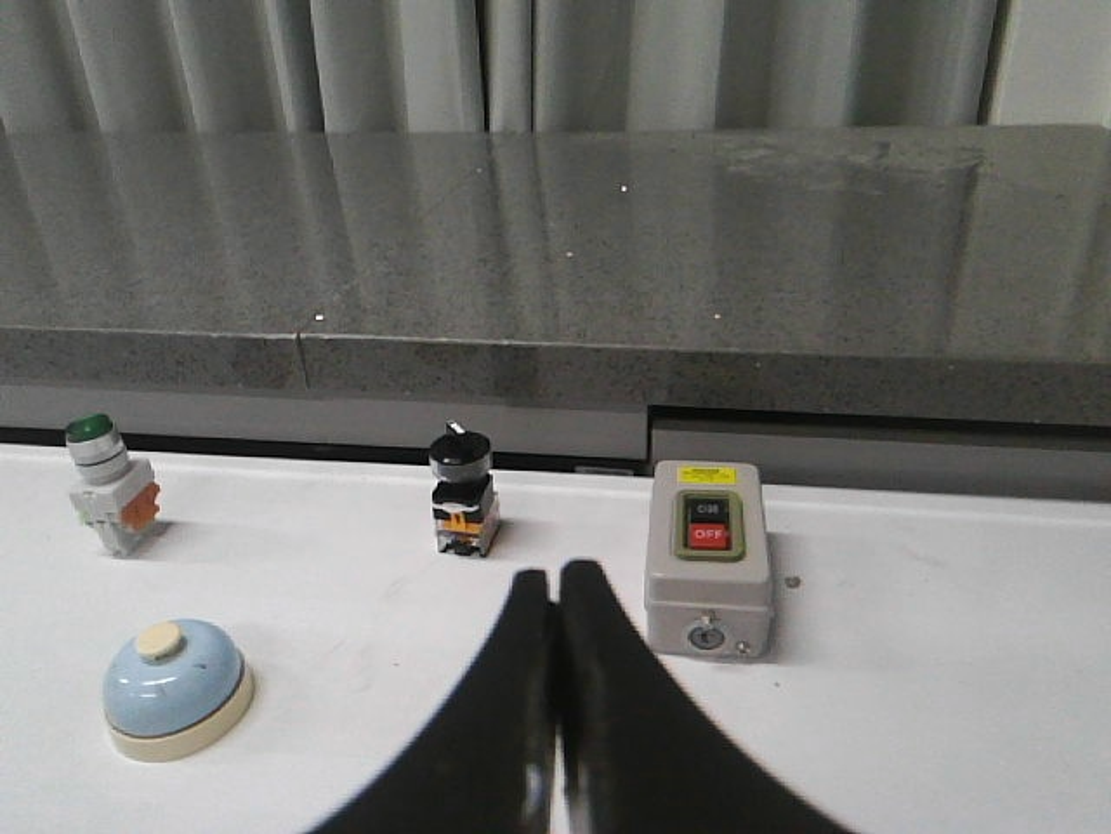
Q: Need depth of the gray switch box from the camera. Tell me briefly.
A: 0.393 metres from the camera.
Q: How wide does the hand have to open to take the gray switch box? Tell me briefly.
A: Around 0.056 metres across.
